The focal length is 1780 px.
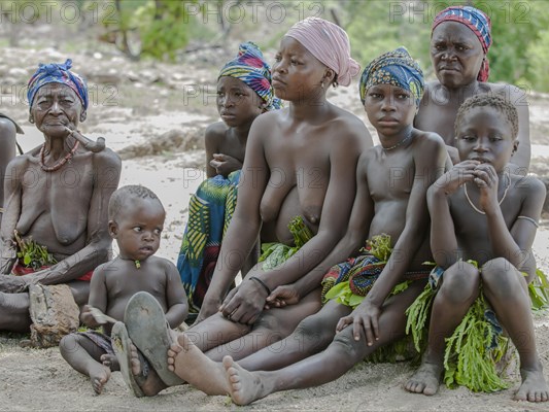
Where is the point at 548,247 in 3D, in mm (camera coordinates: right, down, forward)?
(1877, 286, 12201)

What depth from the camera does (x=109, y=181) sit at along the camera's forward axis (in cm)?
878

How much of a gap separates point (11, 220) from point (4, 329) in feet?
2.32

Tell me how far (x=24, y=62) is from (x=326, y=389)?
21.6 m

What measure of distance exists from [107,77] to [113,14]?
14.2m

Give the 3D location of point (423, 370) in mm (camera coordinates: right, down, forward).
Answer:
(580, 638, 6923)

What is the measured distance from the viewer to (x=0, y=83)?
23067mm

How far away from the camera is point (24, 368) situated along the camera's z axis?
7.43 m

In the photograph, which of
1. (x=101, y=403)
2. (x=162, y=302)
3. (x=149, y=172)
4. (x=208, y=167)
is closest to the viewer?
(x=101, y=403)

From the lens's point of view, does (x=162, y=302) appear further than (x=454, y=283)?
Yes

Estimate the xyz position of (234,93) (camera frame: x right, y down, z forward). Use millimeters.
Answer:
(-206, -577, 9126)

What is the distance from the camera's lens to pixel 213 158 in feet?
31.1

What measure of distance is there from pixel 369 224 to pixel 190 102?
45.1ft

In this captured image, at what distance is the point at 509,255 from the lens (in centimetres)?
677

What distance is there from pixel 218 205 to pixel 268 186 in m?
0.64

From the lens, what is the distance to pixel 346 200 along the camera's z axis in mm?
7912

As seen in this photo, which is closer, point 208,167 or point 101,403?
point 101,403

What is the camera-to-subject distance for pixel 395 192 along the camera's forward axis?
763 centimetres

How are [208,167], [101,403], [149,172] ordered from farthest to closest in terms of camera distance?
[149,172], [208,167], [101,403]

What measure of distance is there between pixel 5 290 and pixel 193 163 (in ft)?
23.8

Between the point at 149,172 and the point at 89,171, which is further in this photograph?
the point at 149,172

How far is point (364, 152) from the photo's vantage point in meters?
7.91

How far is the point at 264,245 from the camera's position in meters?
8.54
